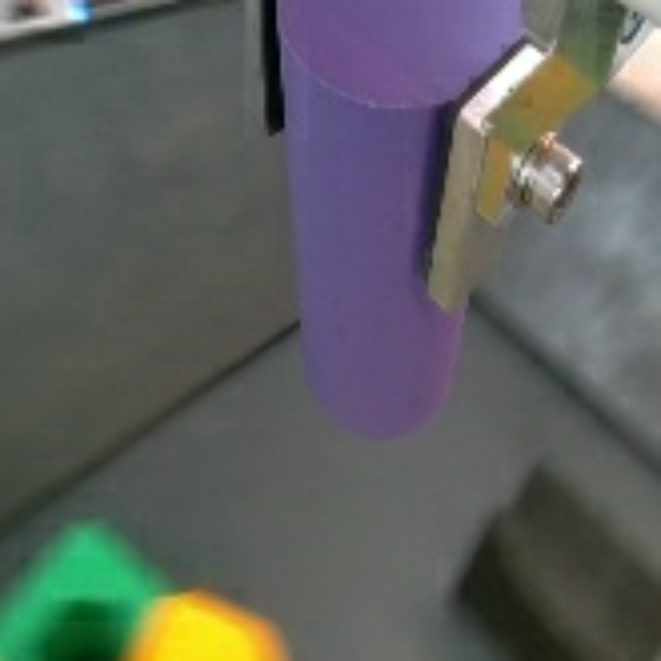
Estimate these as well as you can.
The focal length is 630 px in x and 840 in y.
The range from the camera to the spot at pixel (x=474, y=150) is 108 millimeters.
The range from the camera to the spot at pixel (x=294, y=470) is 463 millimeters.
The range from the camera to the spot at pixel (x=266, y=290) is 523 millimeters.
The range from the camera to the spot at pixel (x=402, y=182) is 122 millimeters.
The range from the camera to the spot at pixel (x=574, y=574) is 448 millimeters.
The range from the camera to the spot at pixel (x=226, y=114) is 500 millimeters.
